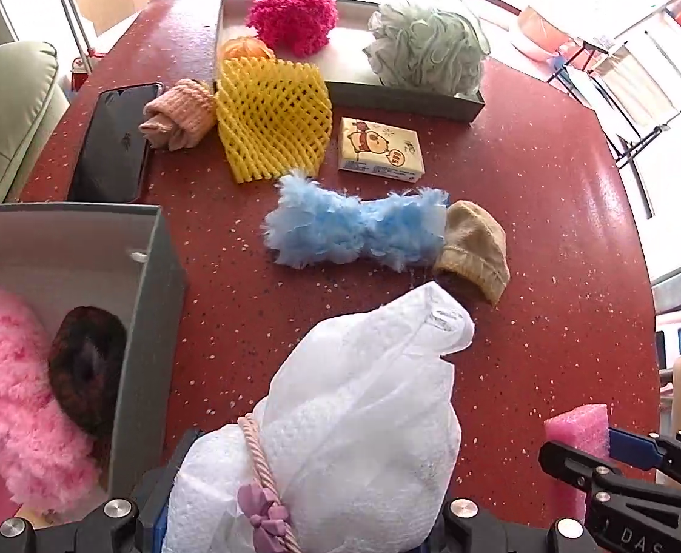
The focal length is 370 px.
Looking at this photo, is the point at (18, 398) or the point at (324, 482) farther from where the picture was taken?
The point at (18, 398).

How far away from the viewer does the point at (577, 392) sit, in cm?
~30 cm.

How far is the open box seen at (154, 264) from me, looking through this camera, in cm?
~18 cm.

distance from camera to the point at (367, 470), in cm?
~6 cm.

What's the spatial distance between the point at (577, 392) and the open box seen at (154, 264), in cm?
~37 cm.

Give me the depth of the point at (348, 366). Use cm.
~8 cm.

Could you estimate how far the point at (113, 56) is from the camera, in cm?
~35 cm.

